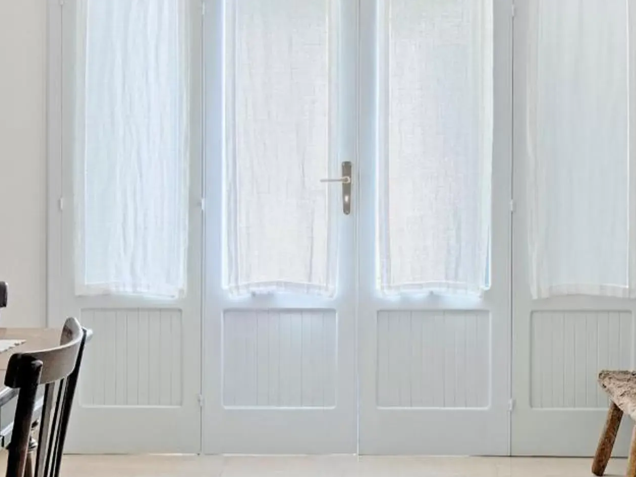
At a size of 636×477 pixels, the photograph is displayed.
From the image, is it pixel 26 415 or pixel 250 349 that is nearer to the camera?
pixel 26 415

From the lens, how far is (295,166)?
5532 millimetres

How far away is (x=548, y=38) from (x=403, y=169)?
2.68 feet

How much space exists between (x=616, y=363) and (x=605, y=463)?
18.7 inches

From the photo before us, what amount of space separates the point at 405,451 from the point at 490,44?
174 centimetres

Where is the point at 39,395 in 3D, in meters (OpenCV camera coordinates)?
(-0.63, 0.35, 3.07)

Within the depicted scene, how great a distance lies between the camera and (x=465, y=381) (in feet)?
18.4

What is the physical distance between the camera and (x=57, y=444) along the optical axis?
2844 mm

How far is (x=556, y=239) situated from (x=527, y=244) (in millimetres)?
125

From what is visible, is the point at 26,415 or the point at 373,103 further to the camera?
the point at 373,103

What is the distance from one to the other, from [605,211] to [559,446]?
39.1 inches

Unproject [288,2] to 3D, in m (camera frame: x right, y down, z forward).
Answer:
(-0.12, -0.98, 5.48)

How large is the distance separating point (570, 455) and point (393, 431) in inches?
29.1

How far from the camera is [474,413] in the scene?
5.61 metres

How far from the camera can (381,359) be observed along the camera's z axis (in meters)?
5.62

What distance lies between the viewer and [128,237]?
18.3ft

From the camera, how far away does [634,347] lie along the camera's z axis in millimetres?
5572

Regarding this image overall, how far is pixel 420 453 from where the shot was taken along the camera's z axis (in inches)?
222

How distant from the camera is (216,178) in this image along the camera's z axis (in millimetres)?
5534

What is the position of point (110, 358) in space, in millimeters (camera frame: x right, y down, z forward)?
(-863, 495, 5620)

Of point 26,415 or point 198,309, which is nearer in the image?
point 26,415
